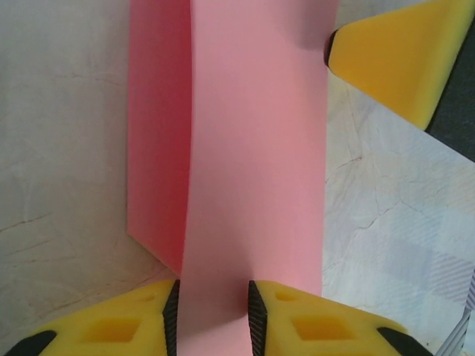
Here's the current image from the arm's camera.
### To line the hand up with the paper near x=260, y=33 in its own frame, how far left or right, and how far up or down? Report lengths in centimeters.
1.6 to the right and 6.9 up

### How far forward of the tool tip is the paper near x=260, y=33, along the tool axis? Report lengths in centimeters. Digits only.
4.8

